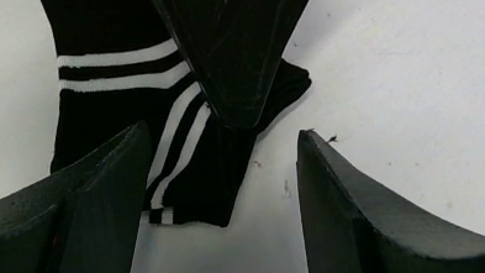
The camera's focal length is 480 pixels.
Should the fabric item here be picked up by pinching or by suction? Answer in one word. Pinching
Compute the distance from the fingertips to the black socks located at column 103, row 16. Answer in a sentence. The gap from the gripper tips to the black socks located at column 103, row 16 is around 2.9 in.
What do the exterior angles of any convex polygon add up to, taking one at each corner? They add up to 360 degrees.
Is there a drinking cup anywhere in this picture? No, there isn't.
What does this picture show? Black gripper fingers reach over dark, sock-like fabric with white stripes, lying on a pale surface with a few specks of debris.
